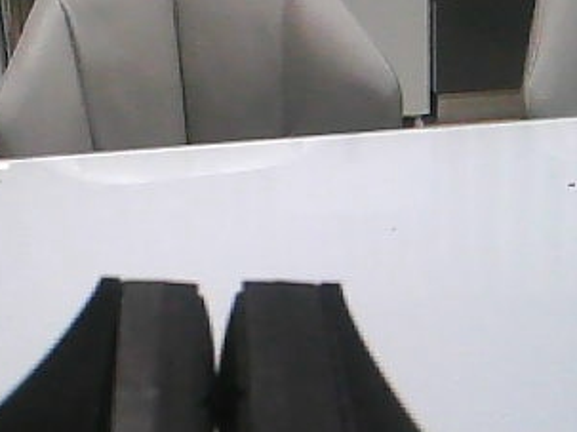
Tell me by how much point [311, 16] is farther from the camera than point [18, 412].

104.5 cm.

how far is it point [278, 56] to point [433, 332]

65.8 cm.

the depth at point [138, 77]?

114.6 cm.

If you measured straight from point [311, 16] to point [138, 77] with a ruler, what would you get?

22.8 cm.

